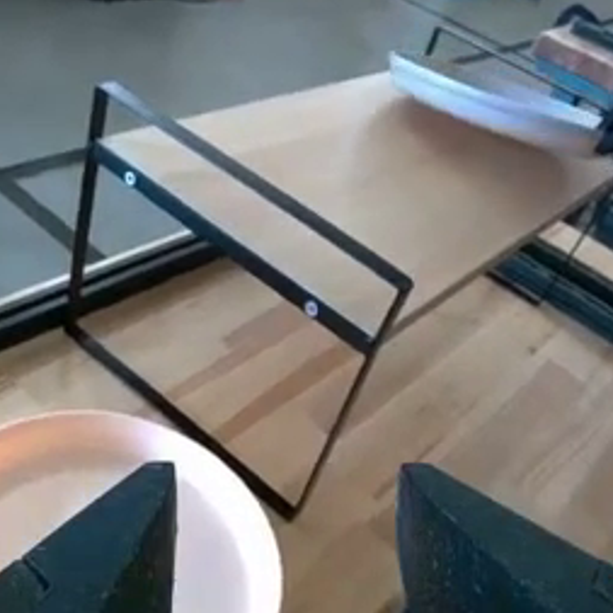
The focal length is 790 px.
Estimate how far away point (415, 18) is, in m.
4.683
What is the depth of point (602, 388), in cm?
65.9
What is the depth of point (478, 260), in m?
0.451
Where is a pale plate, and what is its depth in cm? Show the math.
Pixel: (488, 100)
Edge pixels: (391, 69), (598, 138)
Span in pixels = sqrt((598 - 391)^2 + (138 - 69)^2) = 218 px
True span: about 15.8 cm
Depth = focal length * true span / span in pixels = 790 * 15.8 / 218 = 57.3 cm
